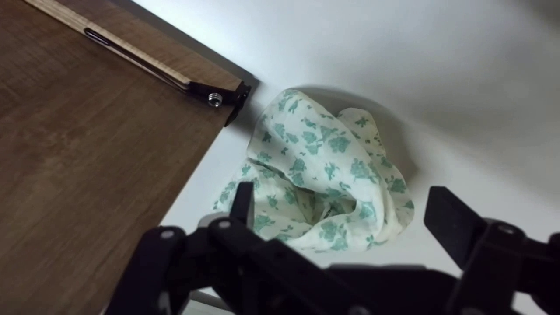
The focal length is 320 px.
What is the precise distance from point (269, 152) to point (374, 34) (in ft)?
0.47

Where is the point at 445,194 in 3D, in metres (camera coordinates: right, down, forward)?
(0.074, 0.016, 0.145)

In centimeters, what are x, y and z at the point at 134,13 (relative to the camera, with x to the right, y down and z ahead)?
(-12.9, -12.7, 28.1)

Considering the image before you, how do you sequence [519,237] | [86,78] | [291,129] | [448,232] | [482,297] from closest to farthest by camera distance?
[482,297]
[519,237]
[448,232]
[86,78]
[291,129]

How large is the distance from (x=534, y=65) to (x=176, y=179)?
31.7cm

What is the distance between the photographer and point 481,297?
0.07m

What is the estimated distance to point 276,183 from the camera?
0.30 m

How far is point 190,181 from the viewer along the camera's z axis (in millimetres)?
342

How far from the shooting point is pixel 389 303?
82mm

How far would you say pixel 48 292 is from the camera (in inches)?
5.76

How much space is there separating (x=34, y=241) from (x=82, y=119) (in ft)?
0.28

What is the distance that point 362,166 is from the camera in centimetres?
23.1

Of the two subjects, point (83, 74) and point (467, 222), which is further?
point (83, 74)

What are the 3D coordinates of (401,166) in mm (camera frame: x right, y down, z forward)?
(124, 8, 329)

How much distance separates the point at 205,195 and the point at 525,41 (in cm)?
33.1

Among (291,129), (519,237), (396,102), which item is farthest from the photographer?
(396,102)

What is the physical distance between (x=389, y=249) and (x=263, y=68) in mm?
245

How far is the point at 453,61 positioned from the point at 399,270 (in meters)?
0.25

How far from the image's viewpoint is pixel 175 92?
260 millimetres

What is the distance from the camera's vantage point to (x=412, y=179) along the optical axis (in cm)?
33.4

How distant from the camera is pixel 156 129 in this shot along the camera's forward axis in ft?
0.75

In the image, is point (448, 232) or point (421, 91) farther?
point (421, 91)

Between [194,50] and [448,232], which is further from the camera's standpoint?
[194,50]
